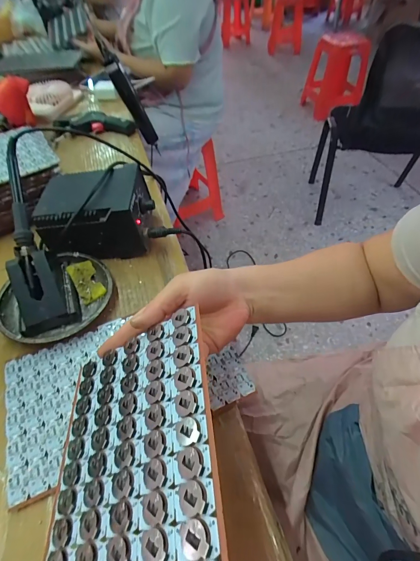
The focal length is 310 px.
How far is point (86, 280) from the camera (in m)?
0.416
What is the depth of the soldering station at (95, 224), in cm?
46.3
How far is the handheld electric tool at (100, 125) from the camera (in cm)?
70.8
